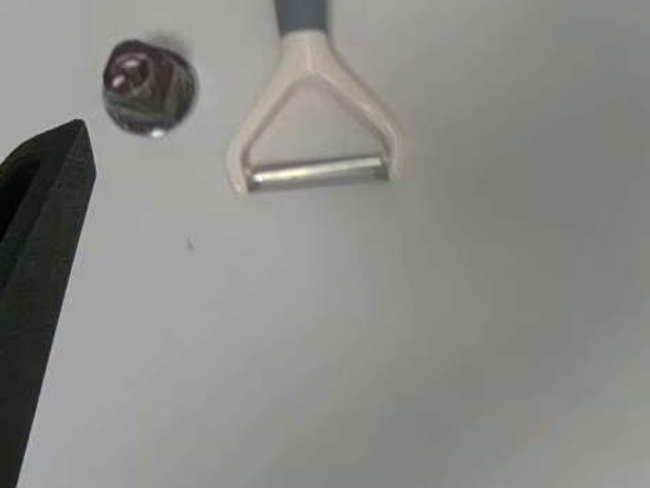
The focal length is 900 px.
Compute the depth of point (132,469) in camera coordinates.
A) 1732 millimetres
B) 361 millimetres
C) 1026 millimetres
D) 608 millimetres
B

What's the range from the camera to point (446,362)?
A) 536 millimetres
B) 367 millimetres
B

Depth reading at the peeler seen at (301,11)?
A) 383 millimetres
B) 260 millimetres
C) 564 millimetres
A

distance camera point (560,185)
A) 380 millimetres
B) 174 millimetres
A

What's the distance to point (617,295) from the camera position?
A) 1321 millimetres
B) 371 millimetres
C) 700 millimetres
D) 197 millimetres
B

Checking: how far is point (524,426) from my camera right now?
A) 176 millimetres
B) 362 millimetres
B

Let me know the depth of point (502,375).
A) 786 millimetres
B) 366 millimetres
B

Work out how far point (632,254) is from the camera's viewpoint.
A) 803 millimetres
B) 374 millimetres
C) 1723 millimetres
B

